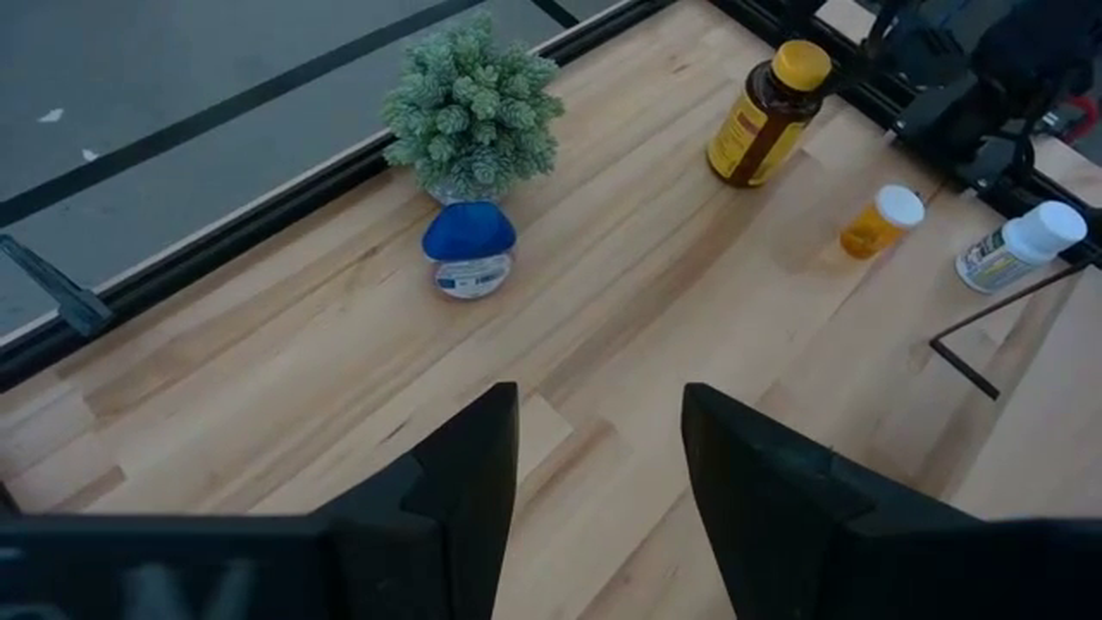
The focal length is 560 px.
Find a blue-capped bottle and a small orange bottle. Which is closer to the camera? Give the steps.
Blue-capped bottle: at (469, 241), depth ≈ 40.4 cm
Small orange bottle: at (892, 214), depth ≈ 51.1 cm
Compare the depths: 40.4 < 51.1
Answer: blue-capped bottle
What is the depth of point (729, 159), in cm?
56.0
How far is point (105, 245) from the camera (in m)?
1.344
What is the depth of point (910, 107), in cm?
64.1
